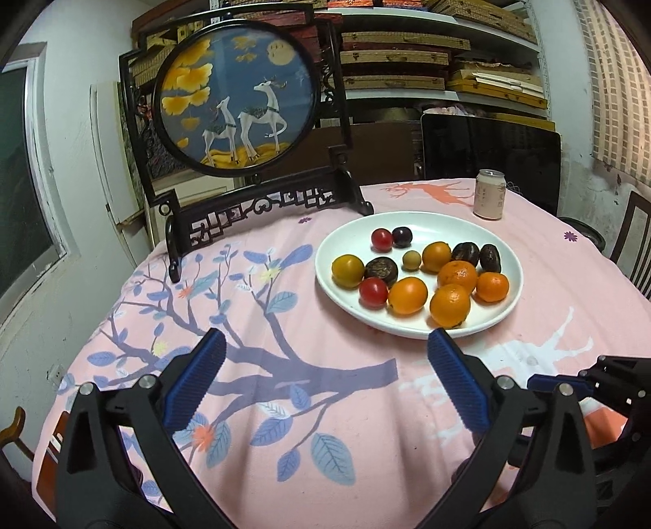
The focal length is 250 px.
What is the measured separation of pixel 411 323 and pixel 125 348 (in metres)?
0.351

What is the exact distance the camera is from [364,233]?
37.0cm

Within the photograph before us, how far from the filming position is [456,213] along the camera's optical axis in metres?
0.443

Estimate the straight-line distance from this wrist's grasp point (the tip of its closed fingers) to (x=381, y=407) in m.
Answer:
0.098

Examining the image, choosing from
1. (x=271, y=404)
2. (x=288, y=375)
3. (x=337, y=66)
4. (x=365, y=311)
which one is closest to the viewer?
(x=271, y=404)

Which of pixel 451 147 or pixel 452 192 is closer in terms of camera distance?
pixel 452 192

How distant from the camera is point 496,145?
0.937 meters

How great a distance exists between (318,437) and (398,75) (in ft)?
4.312

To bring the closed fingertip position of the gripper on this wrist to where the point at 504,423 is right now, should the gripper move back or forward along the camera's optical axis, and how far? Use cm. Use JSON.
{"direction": "back", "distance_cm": 8.6}

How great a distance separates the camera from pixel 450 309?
198 mm

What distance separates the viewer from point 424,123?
3.075 ft

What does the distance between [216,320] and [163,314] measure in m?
0.099

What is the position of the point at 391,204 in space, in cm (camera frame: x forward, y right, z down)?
(50.8, 14.0, -11.3)

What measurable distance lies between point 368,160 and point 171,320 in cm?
107.0

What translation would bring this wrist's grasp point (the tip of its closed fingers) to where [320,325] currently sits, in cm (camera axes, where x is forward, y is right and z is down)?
(11.7, -0.5, 3.3)

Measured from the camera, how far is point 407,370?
0.191 metres

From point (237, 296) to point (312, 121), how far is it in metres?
0.342

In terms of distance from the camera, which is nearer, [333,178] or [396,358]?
[396,358]

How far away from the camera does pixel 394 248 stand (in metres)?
0.349

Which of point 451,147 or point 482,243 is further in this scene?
point 451,147

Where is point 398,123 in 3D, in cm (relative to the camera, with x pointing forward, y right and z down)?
(101.7, 34.5, -63.5)

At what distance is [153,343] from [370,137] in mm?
1135

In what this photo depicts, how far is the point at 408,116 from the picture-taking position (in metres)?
1.063

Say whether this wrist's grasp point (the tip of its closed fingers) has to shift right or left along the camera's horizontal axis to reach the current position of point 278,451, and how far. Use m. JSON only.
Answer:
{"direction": "left", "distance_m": 0.034}

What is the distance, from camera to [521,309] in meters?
0.218

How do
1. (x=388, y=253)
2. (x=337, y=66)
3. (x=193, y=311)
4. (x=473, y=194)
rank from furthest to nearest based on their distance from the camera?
(x=473, y=194) > (x=337, y=66) > (x=388, y=253) > (x=193, y=311)

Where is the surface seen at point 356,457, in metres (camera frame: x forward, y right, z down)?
(0.133, 0.022, 0.140)
